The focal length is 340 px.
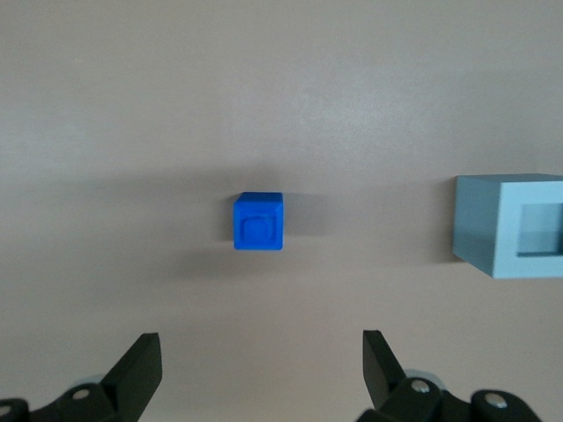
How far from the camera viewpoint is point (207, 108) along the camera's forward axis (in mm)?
365

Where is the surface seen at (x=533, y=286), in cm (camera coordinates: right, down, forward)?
(30.3, 9.1, 40.2)

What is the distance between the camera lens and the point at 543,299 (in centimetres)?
40.5

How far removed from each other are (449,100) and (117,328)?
46.4 centimetres

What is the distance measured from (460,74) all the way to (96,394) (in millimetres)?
408

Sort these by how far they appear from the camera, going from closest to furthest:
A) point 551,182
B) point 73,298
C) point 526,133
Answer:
point 551,182
point 526,133
point 73,298

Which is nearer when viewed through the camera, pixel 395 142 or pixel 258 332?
pixel 395 142

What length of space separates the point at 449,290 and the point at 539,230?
0.123m

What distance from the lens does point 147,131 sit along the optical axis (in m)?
0.370

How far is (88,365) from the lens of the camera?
42.1 cm

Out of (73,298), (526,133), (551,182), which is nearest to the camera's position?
(551,182)

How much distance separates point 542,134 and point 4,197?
0.602 meters

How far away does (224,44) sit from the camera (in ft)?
1.160

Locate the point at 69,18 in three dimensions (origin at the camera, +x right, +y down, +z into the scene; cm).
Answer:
(-21.7, -19.8, 34.9)

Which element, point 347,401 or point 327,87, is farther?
point 347,401

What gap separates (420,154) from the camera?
1.225 feet

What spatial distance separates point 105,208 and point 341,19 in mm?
326

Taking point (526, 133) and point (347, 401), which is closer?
point (526, 133)

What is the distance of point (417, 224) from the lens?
1.273 ft

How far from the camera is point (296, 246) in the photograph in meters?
0.393

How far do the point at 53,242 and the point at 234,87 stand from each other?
0.273 meters

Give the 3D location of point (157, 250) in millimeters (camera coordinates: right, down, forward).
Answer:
(-143, 46, 394)

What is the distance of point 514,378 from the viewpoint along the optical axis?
1.393 ft
